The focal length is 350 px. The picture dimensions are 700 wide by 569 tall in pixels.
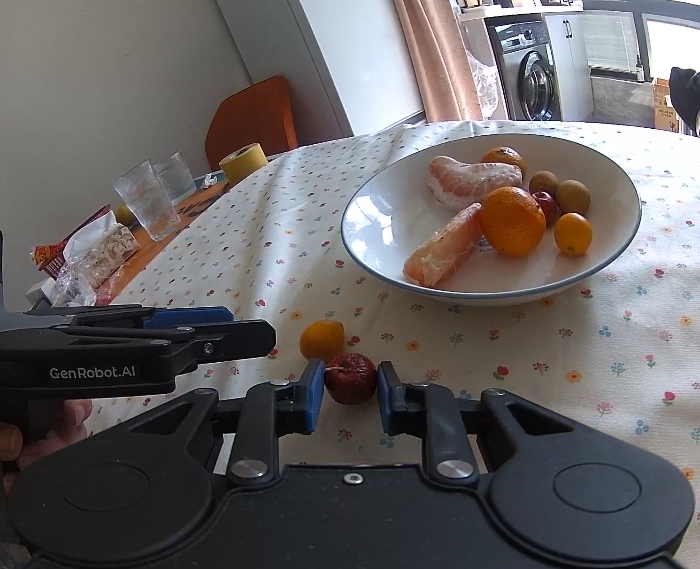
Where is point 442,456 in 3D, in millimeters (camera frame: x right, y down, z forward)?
(18, 33, 60)

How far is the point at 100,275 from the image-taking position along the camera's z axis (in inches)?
18.64

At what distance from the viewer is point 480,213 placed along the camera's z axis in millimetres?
200

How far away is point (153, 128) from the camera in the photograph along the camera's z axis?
1.096m

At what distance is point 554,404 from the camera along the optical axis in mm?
132

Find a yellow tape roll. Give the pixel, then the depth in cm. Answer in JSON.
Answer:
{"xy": [244, 160], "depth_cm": 55.0}

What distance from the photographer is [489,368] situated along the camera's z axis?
0.160 meters

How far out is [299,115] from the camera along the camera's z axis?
1129mm

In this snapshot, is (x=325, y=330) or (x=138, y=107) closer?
(x=325, y=330)

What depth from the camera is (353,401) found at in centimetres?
13.4

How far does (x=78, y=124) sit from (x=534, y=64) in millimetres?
2080

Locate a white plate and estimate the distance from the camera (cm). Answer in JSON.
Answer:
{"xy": [376, 218], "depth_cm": 26.0}

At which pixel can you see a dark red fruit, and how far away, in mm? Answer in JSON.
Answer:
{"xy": [351, 378], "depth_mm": 130}

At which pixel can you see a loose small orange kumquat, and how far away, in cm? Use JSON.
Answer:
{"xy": [322, 339], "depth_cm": 19.3}

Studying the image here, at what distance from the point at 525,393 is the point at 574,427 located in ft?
0.287

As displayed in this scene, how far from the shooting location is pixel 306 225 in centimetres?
34.7

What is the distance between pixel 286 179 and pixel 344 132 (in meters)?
0.642

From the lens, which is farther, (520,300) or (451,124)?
(451,124)

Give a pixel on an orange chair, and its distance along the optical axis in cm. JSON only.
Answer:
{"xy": [254, 119], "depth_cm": 111.3}

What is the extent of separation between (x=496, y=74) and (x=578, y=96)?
1065 millimetres

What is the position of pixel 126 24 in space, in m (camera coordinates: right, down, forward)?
(-0.860, -0.998, 0.850)

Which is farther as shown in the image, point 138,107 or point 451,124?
point 138,107
